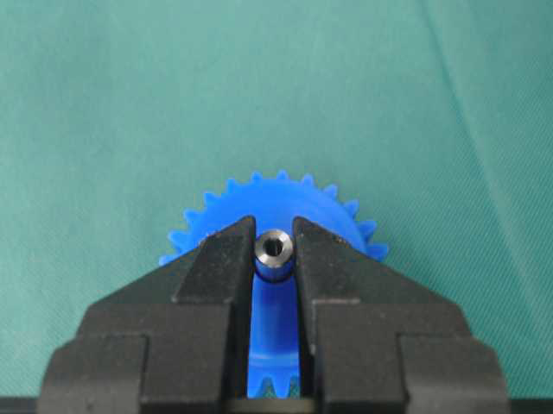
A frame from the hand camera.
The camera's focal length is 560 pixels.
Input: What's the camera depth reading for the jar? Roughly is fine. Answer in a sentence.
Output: The camera can't see the jar from here.
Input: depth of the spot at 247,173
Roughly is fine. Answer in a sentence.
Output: The distance between the lens and the spot at 247,173 is 23 centimetres.
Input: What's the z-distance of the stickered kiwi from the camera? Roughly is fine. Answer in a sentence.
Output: There isn't a stickered kiwi in this view.
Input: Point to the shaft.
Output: 274,249
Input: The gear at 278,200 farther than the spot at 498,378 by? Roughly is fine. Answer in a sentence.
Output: Relative to the camera, the gear at 278,200 is deeper than the spot at 498,378 by 10 centimetres.
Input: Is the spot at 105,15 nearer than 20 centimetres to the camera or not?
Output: no
